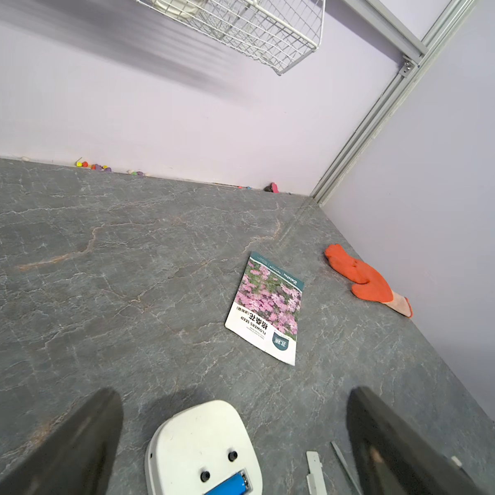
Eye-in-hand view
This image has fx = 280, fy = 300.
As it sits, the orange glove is 0.8in tall.
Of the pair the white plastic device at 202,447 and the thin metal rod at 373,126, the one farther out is the thin metal rod.
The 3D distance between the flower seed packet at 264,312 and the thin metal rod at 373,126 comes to 23.4in.
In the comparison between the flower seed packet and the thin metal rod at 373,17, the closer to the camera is the flower seed packet.
